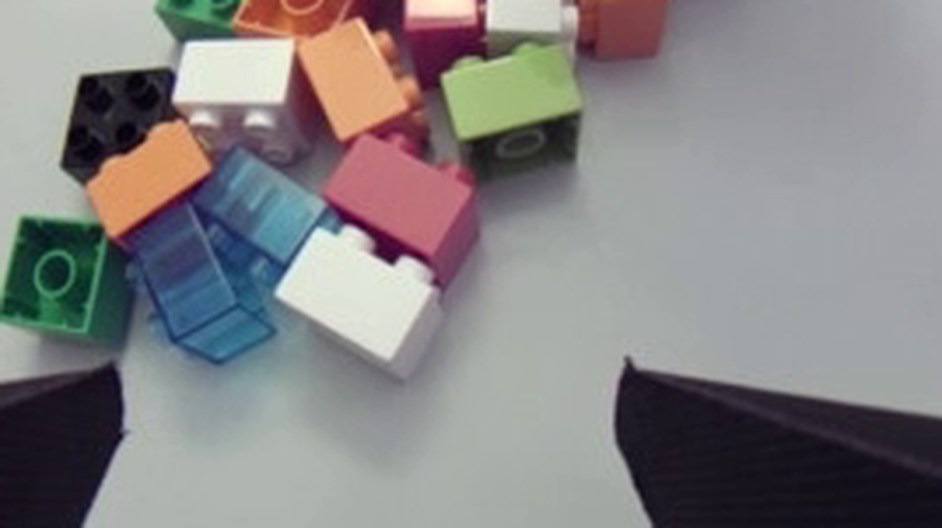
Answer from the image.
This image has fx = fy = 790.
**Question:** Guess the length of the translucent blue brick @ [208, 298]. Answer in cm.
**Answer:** approx. 4.0 centimetres

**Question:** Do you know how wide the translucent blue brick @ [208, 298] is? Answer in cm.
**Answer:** approx. 2.2 centimetres

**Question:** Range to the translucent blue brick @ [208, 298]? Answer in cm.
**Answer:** approx. 18.4 centimetres

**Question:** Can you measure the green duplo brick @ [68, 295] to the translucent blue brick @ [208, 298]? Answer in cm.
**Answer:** approx. 4.7 centimetres

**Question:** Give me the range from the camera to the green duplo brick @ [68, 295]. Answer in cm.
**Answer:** approx. 20.2 centimetres

